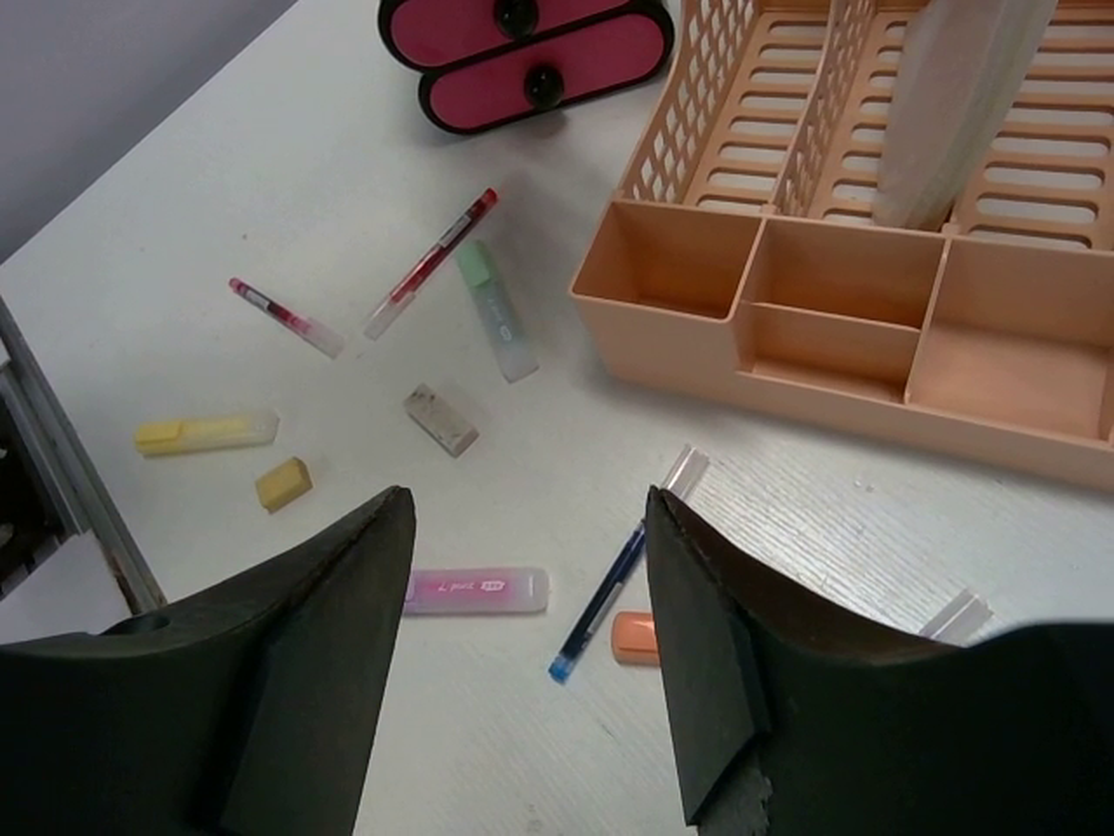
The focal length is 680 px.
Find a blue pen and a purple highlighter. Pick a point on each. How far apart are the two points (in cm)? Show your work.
Blue pen: pixel (599, 601), depth ≈ 35.5 cm
Purple highlighter: pixel (476, 591), depth ≈ 37.0 cm
Difference in the image plane ≈ 6.6 cm
Depth difference = 37.0 - 35.5 = 1.5 cm
Total distance = √(difference in the image plane² + depth difference²) = √(6.6² + 1.5²) = 6.8 cm
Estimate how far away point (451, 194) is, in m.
0.530
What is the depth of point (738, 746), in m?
0.076
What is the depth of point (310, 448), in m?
0.464
